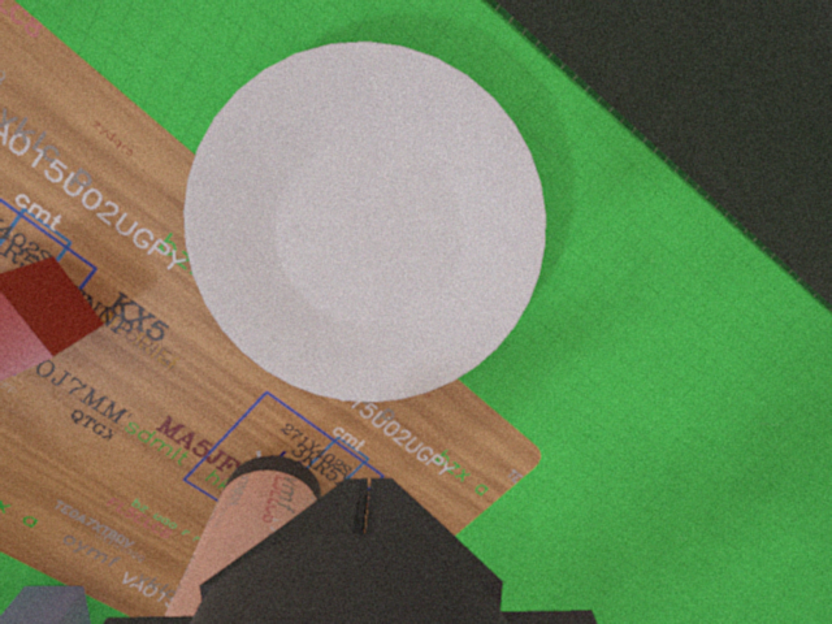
Query: Euclidean distance, fingertips → the plate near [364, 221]?
A) 14 cm
B) 6 cm
Result: A
Query: fingertip offset to the block near [40, 315] in gripper frame?
A) left by 16 cm; up by 3 cm; forward by 8 cm
B) right by 16 cm; down by 3 cm; forward by 8 cm
C) left by 16 cm; down by 3 cm; forward by 8 cm
D) right by 16 cm; up by 3 cm; forward by 8 cm
Result: A
Query: Looking at this frame, how far are the fingertips from pixel [317, 108]?
A) 31 cm
B) 17 cm
Result: B
Query: Work out how much the end effector should move sideways and vertically to point at pixel [334, 269].
A) left by 3 cm; down by 5 cm
B) right by 3 cm; down by 5 cm
C) right by 3 cm; up by 5 cm
D) left by 3 cm; up by 5 cm
Result: D
